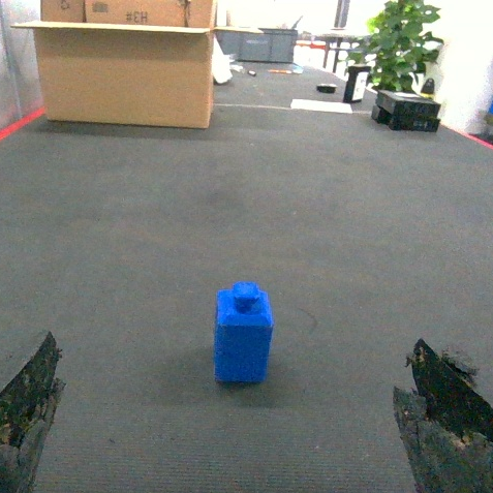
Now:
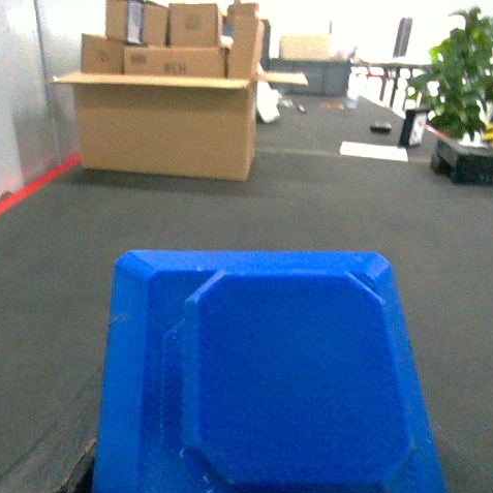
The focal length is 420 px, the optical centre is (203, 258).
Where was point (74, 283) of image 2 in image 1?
[61, 206]
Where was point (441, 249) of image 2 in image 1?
[384, 175]
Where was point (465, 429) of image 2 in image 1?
[407, 285]
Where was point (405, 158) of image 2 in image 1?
[350, 111]
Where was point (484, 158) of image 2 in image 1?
[417, 104]
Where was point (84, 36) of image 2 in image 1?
out of view
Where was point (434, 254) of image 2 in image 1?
[378, 178]
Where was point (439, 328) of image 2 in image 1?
[385, 226]
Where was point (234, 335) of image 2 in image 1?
moved
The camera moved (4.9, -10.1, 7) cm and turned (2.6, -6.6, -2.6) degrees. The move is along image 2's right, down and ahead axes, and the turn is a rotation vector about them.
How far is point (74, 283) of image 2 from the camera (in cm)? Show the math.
Same point in image 1: (61, 206)
Lens distortion: small
Corrected for the turn = (61, 206) rotated by (-2.6, 6.6, 2.6) degrees = (116, 221)
Shift in y = 221 − 283 = -62 px
Pixels from centre = 221 − 258 = -37 px
Depth = (focal length × move down − pixels from centre × move ahead) / shift = (420 × (-10.1) − (-37) × 7) / (-62) = (-4242 − (-259)) / (-62) = -3983 / (-62) = 64.2 cm
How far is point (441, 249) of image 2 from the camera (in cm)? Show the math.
Same point in image 1: (384, 175)
Lens distortion: small
Corrected for the turn = (384, 175) rotated by (-2.6, 6.6, 2.6) degrees = (446, 200)
Shift in y = 200 − 249 = -49 px
Pixels from centre = 200 − 258 = -58 px
Depth = (focal length × move down − pixels from centre × move ahead) / shift = (420 × (-10.1) − (-58) × 7) / (-49) = (-4242 − (-406)) / (-49) = -3836 / (-49) = 78.3 cm
